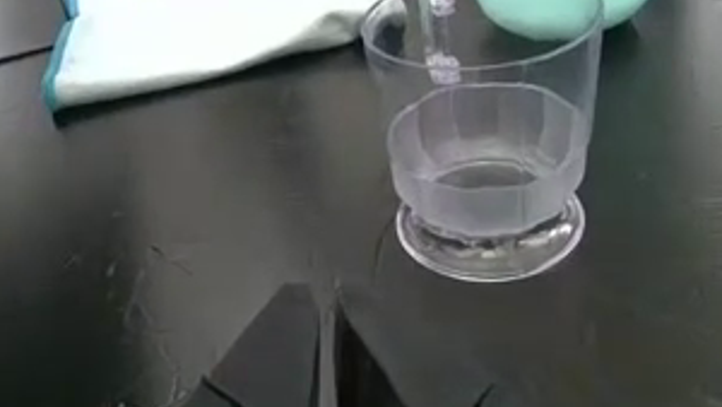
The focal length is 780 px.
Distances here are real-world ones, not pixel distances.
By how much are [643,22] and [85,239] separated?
0.934ft

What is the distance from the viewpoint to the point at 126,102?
0.406m

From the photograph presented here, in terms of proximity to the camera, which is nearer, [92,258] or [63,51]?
[92,258]

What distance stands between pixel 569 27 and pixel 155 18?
0.945 feet

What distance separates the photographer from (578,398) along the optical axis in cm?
23.4

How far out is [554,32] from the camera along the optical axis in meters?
0.259

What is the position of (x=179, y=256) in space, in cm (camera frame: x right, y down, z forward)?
(-7.2, 2.1, 30.2)

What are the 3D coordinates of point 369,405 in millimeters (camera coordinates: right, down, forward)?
(1, 22, 84)

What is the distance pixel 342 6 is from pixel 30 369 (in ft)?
0.851

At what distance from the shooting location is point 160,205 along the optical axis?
0.330 metres

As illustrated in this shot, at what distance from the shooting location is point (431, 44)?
27.7 cm

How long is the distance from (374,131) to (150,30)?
178 millimetres

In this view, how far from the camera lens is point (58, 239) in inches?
12.57

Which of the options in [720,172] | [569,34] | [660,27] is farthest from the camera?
[660,27]

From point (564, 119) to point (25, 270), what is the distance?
21.4 cm

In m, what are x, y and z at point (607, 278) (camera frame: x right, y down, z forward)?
(0.080, 0.024, 0.270)

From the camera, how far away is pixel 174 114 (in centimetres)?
38.8

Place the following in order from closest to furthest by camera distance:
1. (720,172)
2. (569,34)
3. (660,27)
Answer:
(569,34)
(720,172)
(660,27)

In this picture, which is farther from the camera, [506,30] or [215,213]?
[215,213]

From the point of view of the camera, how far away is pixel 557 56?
0.224m

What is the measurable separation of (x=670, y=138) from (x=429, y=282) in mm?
121

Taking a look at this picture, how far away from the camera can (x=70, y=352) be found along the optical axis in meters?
0.266
